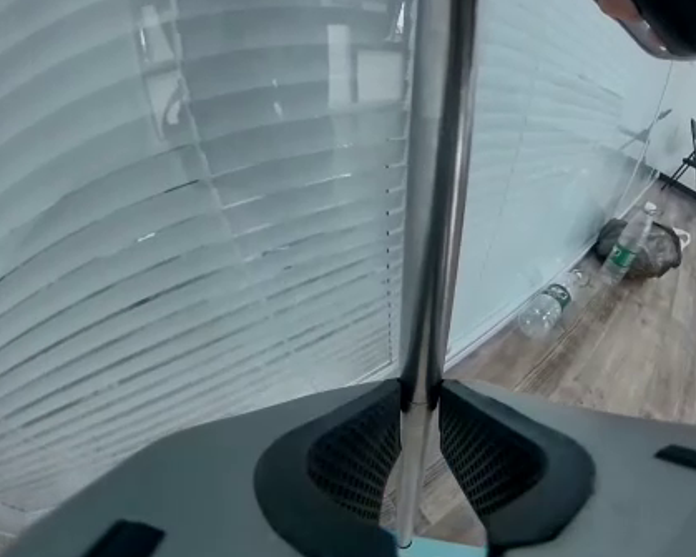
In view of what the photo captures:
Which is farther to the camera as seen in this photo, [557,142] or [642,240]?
[642,240]

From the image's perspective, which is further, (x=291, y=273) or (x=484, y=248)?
(x=484, y=248)

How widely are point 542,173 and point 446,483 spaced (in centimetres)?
59.7

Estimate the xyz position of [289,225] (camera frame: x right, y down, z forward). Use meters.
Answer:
(-0.050, -0.044, 0.214)

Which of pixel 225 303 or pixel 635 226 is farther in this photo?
pixel 635 226

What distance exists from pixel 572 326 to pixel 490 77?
73.0cm

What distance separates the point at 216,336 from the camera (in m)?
0.250

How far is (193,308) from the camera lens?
22.1 centimetres

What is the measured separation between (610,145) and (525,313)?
525 millimetres

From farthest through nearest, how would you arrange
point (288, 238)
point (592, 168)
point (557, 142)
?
point (592, 168) → point (557, 142) → point (288, 238)

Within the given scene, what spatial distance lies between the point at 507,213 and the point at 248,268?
0.363 m

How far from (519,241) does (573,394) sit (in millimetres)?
423

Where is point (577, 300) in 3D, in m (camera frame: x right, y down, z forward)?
(0.745, 0.089, 0.609)

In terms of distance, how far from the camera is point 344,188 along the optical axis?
212 mm

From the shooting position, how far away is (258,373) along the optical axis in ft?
1.012

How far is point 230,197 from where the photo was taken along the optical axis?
18.1cm

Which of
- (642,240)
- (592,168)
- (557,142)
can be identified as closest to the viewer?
(557,142)

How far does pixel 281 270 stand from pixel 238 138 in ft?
0.386

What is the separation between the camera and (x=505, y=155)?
255 mm

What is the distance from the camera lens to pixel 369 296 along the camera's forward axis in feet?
1.017

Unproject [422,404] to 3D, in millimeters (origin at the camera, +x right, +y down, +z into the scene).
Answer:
(31, 57, 103)

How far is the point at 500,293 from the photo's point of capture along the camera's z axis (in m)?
0.504

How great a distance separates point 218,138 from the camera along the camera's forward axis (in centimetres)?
15.2
